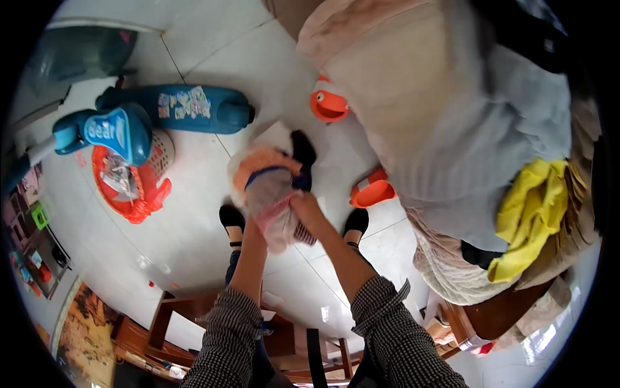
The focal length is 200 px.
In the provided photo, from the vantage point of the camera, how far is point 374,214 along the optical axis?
658mm

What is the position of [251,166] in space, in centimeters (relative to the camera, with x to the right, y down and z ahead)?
(-9.9, -3.9, 37.2)

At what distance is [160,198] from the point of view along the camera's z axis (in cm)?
41.7

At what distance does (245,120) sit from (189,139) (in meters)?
0.23

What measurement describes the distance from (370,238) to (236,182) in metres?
0.57

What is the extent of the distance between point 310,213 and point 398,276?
90.9cm

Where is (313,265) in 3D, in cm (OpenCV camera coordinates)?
(4.1, 32.6, 78.7)

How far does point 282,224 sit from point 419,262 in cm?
49.2

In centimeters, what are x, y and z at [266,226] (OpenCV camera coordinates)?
(-6.9, 7.4, 36.4)

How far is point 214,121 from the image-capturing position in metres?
0.44

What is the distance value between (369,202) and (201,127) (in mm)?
540

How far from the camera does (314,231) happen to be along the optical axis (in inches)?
14.08

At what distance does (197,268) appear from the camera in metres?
0.72

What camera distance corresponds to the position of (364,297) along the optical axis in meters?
0.27

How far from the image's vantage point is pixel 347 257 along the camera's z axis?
0.31 metres

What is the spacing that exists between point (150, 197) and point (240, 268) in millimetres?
285

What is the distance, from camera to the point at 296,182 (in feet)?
1.25

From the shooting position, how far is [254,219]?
0.37 meters
